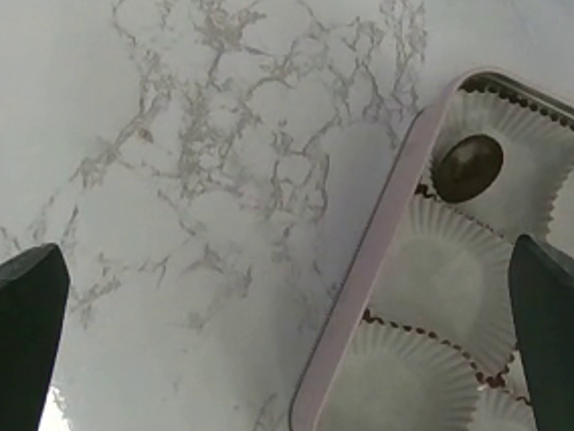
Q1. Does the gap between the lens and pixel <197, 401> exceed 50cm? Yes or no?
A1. No.

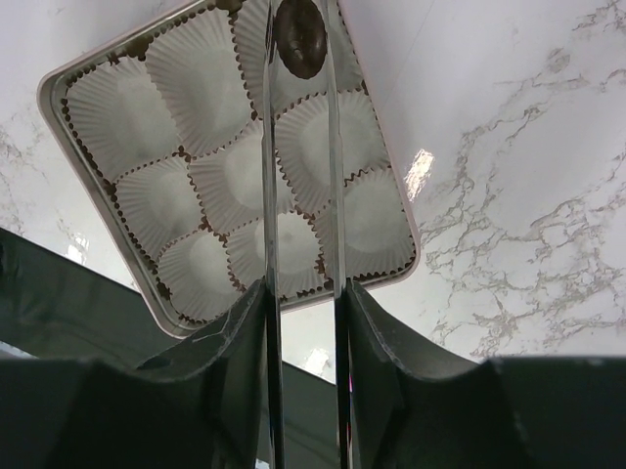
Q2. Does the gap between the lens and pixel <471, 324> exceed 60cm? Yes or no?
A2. No.

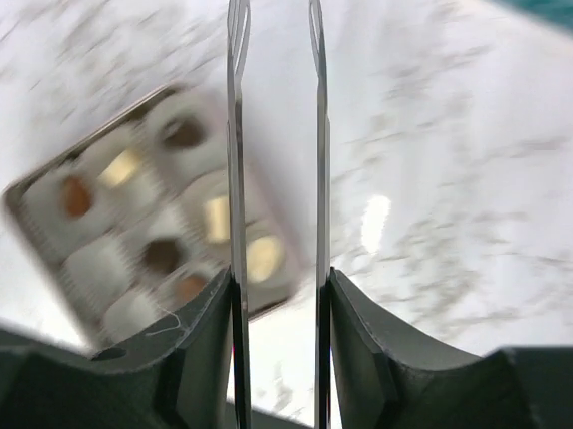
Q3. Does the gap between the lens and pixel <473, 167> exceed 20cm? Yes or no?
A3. Yes.

